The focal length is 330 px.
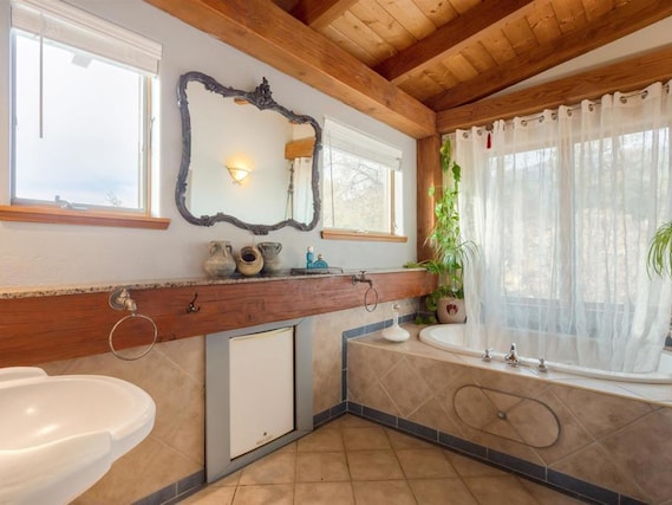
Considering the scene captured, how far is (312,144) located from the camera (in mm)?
2191

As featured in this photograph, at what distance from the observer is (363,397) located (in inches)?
91.7

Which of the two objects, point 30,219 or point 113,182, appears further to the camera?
point 113,182

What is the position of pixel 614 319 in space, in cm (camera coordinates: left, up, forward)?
(-186, -45, 225)

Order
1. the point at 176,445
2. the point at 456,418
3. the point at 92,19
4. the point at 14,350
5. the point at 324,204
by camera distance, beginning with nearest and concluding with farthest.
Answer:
the point at 14,350 → the point at 92,19 → the point at 176,445 → the point at 456,418 → the point at 324,204

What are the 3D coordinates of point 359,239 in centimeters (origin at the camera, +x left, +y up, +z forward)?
(-18, 10, 257)

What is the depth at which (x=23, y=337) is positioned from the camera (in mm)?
1030

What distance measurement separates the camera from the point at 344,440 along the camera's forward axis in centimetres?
204

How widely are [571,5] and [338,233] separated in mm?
2165

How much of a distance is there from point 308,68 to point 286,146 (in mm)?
467

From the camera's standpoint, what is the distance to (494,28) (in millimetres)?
2146

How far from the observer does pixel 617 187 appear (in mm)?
2240

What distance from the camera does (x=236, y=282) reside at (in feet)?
5.08

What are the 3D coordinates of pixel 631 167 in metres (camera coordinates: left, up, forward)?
(-1.93, 0.56, 2.21)

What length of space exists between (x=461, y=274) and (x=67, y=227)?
2.76m

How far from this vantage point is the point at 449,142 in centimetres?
307

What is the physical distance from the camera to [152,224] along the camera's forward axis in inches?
56.9

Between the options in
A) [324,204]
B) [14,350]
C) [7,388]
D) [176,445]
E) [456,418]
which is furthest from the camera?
[324,204]

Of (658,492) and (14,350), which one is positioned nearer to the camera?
(14,350)

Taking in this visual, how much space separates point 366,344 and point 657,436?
1.46 m

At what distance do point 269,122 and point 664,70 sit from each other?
249cm

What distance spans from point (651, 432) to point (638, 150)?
1.73 meters

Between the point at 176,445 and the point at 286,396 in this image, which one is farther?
the point at 286,396
